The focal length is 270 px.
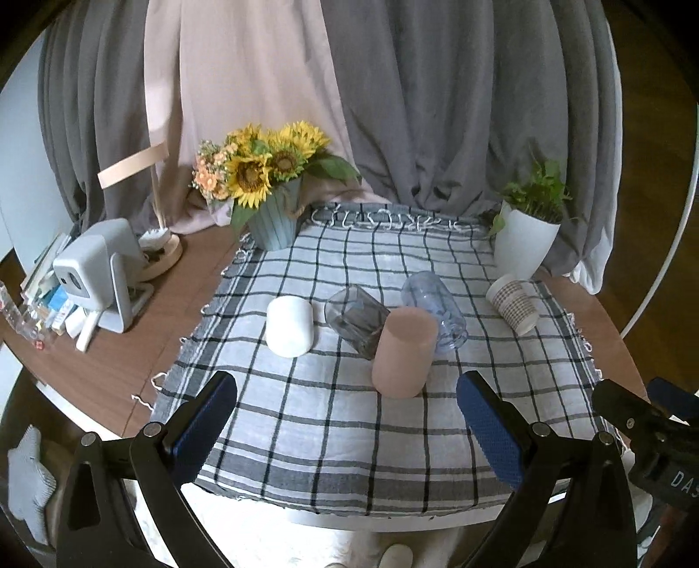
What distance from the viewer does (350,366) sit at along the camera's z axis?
35.8 cm

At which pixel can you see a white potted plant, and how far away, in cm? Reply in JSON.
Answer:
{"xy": [524, 243], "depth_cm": 44.8}

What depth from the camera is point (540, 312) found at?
43.1 cm

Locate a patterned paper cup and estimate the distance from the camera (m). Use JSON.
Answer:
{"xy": [512, 303], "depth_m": 0.383}

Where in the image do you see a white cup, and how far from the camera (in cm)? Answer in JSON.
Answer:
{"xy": [290, 326], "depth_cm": 34.0}

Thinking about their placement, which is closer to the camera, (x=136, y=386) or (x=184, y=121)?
(x=136, y=386)

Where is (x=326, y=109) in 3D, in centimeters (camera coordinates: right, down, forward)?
(-4.5, -41.5, 49.1)

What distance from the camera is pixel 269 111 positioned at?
0.49 m

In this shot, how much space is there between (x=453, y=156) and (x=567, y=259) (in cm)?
37.5

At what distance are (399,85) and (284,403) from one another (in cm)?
59.8

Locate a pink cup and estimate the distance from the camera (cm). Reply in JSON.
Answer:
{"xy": [403, 356], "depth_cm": 27.0}

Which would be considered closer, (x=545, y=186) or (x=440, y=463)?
(x=440, y=463)

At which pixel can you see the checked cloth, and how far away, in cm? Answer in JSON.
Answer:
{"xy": [331, 419], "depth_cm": 29.9}

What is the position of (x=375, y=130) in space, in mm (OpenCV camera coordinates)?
(64, -370, 514)

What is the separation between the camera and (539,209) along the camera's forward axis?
43.4 cm

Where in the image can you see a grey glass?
(358, 316)

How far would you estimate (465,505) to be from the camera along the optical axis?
209 millimetres

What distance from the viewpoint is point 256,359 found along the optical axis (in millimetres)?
362

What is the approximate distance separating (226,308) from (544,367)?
1.798 ft

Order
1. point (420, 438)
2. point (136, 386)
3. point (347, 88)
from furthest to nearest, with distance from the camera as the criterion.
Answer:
1. point (347, 88)
2. point (136, 386)
3. point (420, 438)

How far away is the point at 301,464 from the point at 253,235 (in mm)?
476

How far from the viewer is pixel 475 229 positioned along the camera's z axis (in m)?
0.63

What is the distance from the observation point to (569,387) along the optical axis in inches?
11.88
